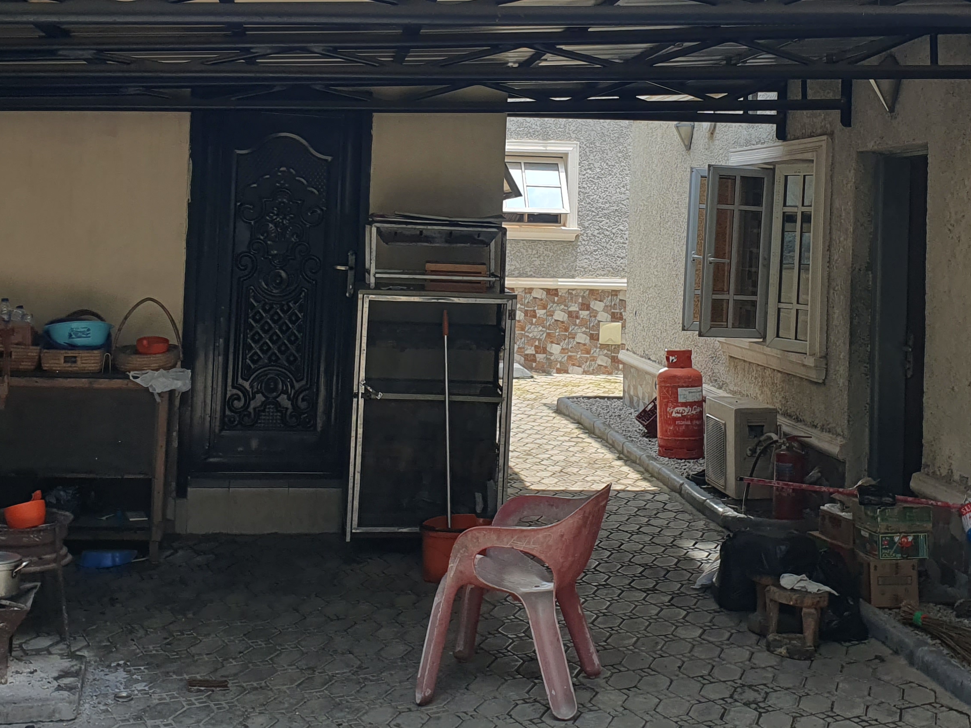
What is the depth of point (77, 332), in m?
6.41
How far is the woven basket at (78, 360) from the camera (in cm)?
647.9
